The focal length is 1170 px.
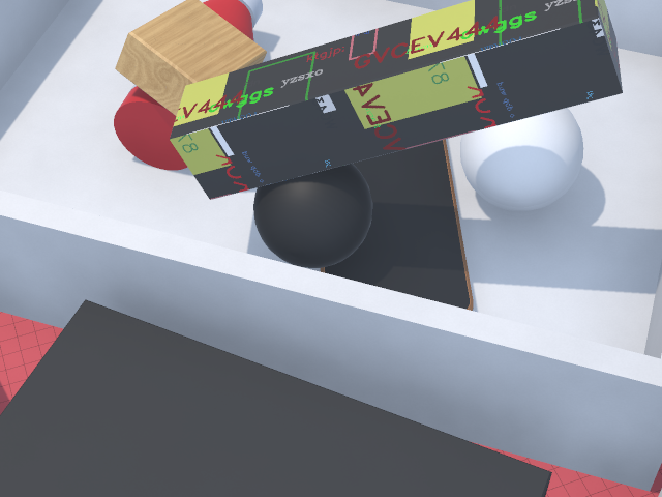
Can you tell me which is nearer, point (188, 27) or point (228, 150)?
point (228, 150)

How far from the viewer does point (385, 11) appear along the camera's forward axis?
711mm

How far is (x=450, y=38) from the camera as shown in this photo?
48.3cm

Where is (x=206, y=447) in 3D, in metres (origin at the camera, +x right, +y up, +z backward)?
(-0.049, -0.078, -0.459)

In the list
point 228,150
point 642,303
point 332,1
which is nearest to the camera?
point 228,150

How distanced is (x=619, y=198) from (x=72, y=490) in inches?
12.63

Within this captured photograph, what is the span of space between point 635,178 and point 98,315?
0.965 feet

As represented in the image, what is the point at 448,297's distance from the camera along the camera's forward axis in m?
0.56

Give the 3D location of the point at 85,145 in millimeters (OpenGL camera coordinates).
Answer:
(-133, 56, -635)

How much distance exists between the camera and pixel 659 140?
0.64 metres

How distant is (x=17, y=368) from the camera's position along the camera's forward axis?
544mm

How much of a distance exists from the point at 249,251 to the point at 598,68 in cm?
20.2

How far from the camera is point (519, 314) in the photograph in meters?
0.56

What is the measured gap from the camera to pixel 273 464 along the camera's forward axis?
17.88 inches

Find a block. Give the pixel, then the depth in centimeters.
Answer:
(184,52), 57.5 centimeters

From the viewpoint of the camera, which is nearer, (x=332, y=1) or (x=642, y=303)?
(x=642, y=303)

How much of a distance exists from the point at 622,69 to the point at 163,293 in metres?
0.32

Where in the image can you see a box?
(395, 90)

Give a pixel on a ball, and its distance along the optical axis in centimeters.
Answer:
(524, 161), 56.0 centimeters

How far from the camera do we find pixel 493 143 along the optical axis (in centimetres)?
56.5
